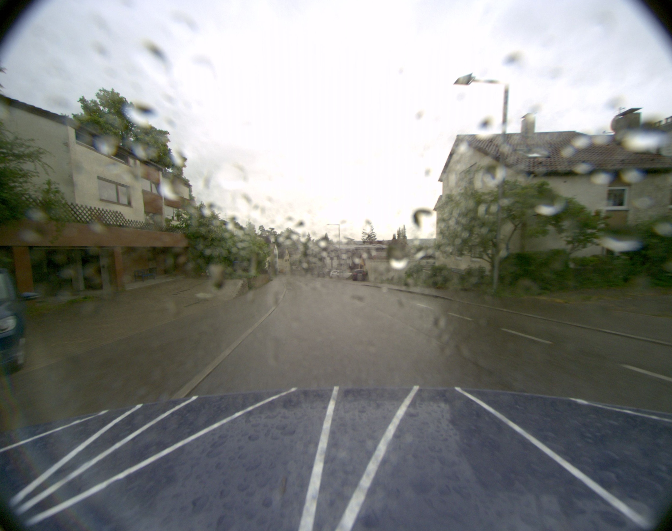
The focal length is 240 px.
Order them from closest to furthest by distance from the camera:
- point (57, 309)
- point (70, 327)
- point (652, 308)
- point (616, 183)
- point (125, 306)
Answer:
point (652, 308) < point (70, 327) < point (57, 309) < point (125, 306) < point (616, 183)

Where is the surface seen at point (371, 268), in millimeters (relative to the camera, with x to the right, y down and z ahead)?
(4206, 67, 29381)

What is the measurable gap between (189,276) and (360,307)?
49.4 feet

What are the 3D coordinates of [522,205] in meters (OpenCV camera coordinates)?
(7.80, -2.61, 9.92)

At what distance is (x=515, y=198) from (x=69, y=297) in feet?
65.8

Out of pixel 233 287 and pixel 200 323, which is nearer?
pixel 200 323

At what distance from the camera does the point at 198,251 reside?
19.8m

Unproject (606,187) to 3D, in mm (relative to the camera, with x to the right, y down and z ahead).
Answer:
(13008, -3913, 11408)

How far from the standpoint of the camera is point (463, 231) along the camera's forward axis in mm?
9187

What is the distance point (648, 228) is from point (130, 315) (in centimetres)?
1967

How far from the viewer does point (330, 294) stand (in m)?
15.4

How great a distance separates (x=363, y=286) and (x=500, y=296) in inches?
473

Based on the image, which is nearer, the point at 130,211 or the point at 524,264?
the point at 524,264

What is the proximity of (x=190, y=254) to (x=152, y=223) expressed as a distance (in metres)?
3.27

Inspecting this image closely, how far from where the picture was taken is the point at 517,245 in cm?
1209

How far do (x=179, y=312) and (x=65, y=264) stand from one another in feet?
24.5

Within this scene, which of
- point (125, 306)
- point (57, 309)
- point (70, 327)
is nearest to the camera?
point (70, 327)

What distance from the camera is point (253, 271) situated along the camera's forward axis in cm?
1969

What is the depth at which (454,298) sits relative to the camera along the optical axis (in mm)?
9849

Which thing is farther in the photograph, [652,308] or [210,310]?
[210,310]

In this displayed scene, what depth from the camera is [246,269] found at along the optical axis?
19.2m

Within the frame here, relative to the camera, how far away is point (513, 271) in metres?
9.08

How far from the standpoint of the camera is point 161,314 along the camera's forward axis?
29.8ft
